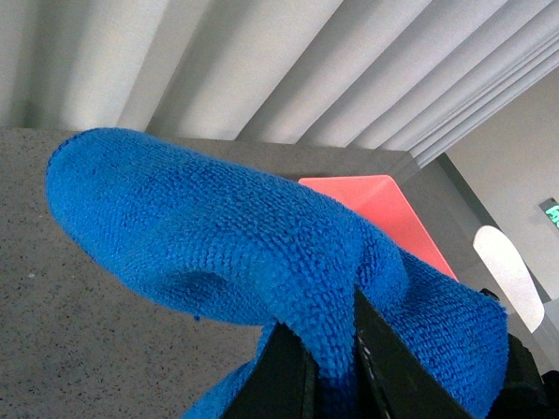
Q: Which is the far one, the point at (15, 143) or the point at (66, 396)?
A: Of the point at (15, 143) and the point at (66, 396), the camera is farther from the point at (15, 143).
Q: Give an estimate of the distance between the point at (315, 27) and the point at (66, 396).
A: distance from the point at (315, 27) to the point at (66, 396) is roughly 482 mm
Q: For this photo, is the point at (291, 73) or the point at (286, 324) closer to the camera?
A: Depth-wise, of the point at (291, 73) and the point at (286, 324), the nearer is the point at (286, 324).
Q: What depth would a depth sensor at the camera report for the point at (315, 27)?
A: As far as I can tell, the point at (315, 27) is 483 mm from the camera.
Q: The point at (131, 226) is it farther from camera than the point at (57, 299)? (Y/N)
A: N
Q: What's the as-the-crow-flies distance from the point at (15, 143) to the point at (286, 324)?
A: The distance separating the point at (15, 143) and the point at (286, 324) is roughly 455 mm.
Q: How distant is the point at (291, 73) from the point at (131, 226)?
A: The 3D distance between the point at (131, 226) and the point at (291, 73) comes to 539 mm.
